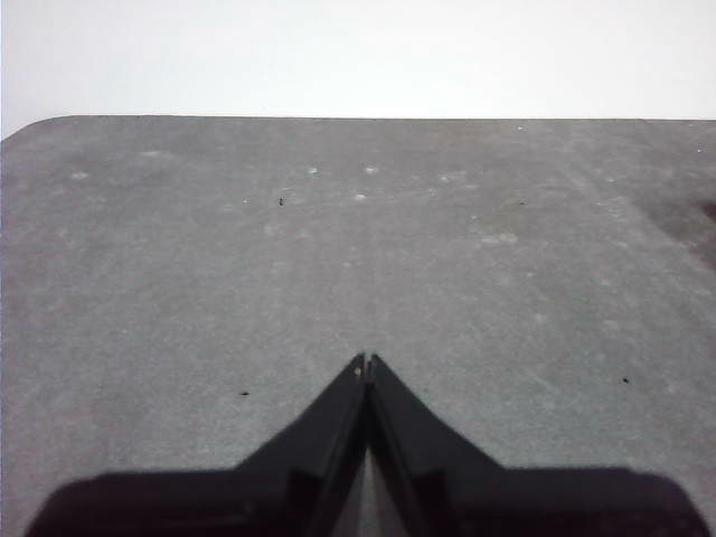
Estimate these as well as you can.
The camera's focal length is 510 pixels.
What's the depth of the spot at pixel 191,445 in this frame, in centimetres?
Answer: 24.9 cm.
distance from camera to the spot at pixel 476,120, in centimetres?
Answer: 73.8 cm.
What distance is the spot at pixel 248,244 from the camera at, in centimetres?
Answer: 41.8 cm.
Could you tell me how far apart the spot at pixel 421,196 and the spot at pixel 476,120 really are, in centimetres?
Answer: 28.7 cm.
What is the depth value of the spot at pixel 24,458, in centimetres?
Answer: 23.9 cm.
